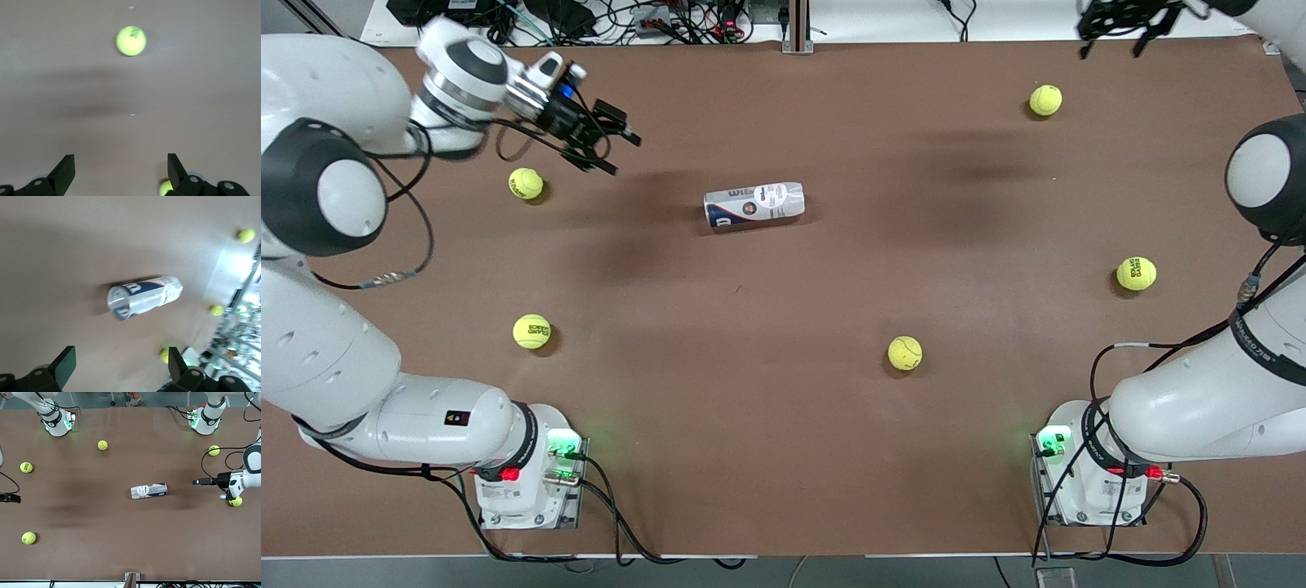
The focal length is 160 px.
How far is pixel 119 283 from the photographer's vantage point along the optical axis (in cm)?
37.1

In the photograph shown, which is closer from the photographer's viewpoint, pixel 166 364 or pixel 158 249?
pixel 158 249

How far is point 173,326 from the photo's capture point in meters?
0.714

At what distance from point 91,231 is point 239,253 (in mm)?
1074

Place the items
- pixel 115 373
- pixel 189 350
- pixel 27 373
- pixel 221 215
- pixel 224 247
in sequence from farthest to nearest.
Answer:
1. pixel 189 350
2. pixel 224 247
3. pixel 221 215
4. pixel 115 373
5. pixel 27 373

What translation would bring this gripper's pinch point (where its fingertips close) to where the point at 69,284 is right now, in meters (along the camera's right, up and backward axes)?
(-0.101, 0.082, -0.120)

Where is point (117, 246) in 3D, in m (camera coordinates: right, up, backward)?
(-0.030, 0.100, -0.322)

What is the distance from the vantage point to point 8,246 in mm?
203

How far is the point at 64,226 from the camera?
0.239 meters

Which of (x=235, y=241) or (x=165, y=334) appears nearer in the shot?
(x=165, y=334)

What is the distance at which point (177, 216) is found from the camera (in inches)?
16.37

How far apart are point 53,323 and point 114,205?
0.242 meters

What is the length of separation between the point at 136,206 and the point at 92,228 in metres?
0.110

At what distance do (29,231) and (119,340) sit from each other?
0.347 metres

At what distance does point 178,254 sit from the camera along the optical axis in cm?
49.7

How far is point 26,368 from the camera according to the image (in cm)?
29.2

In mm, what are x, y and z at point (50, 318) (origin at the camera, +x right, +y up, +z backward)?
(-147, -41, -284)

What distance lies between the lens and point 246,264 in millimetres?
1267

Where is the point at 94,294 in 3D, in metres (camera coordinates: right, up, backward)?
(-0.078, 0.002, -0.332)

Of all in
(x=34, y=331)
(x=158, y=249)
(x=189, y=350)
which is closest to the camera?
(x=34, y=331)

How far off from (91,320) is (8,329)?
0.493 feet

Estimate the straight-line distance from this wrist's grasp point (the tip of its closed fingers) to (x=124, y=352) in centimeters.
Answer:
36.4

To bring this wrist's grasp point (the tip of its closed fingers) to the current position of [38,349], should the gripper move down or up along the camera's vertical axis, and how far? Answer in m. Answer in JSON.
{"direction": "down", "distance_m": 0.038}

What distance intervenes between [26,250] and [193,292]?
2.158ft

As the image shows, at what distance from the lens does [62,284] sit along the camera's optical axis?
0.899 ft

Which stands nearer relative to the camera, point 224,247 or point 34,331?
point 34,331

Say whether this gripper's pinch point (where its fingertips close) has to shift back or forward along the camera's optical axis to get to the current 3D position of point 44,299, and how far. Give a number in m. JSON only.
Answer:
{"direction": "forward", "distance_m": 0.099}
